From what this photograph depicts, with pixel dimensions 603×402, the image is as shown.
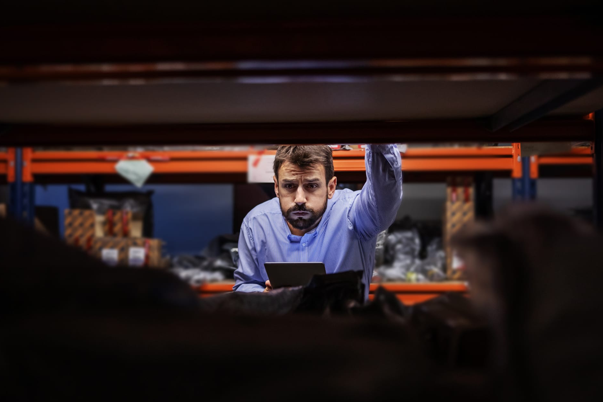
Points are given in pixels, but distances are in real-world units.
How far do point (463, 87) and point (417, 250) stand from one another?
255 centimetres

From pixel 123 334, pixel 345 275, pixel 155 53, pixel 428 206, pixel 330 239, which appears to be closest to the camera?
pixel 123 334

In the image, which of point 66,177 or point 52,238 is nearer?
point 52,238

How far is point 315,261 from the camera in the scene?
1.95m

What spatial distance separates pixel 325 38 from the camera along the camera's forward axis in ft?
1.68

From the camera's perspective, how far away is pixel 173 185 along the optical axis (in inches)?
142

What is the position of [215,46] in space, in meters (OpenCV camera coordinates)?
(-0.10, -0.17, 0.51)

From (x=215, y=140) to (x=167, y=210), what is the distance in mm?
2810

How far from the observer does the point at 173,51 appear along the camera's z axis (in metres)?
0.52

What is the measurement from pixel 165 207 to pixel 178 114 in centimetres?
285

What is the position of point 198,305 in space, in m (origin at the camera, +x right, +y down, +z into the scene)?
(-0.11, 0.11, 0.47)

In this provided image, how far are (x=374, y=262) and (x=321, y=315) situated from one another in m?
1.56

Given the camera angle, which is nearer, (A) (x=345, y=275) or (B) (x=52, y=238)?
(B) (x=52, y=238)

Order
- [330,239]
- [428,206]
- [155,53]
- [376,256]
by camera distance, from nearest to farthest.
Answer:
1. [155,53]
2. [330,239]
3. [376,256]
4. [428,206]

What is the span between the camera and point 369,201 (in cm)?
180

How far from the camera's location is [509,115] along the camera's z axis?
0.92 metres

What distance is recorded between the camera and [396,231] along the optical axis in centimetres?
326

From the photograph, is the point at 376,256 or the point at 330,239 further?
the point at 376,256

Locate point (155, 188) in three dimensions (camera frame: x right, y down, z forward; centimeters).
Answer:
(-123, -11, 383)

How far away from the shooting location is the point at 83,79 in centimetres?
55

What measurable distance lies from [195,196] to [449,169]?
79.4 inches

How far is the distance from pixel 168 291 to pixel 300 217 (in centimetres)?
158
